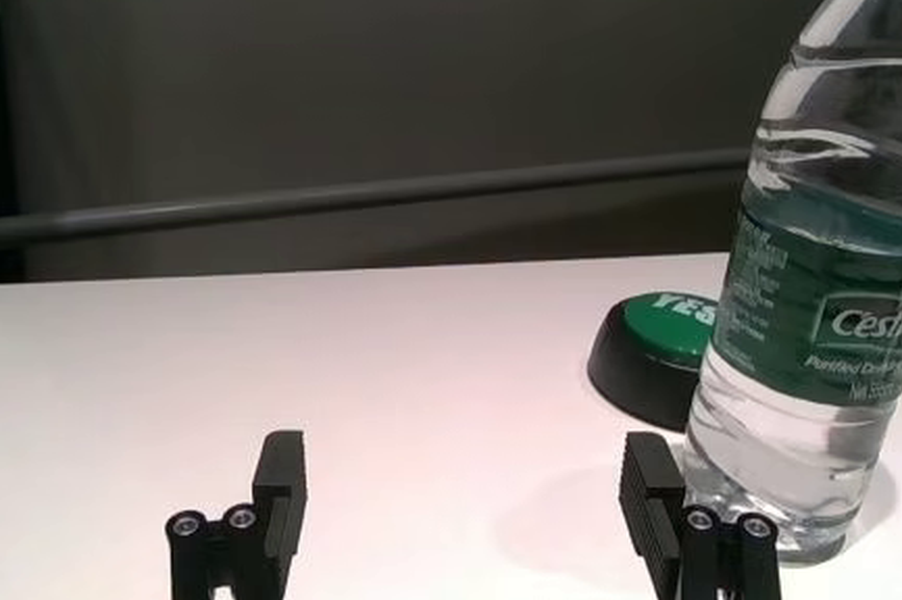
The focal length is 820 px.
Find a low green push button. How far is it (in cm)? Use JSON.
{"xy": [653, 338], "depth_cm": 36.9}
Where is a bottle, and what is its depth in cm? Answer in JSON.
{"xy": [867, 142], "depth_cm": 23.5}
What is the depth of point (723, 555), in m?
0.14
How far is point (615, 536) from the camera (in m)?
0.30
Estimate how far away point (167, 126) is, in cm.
89.0
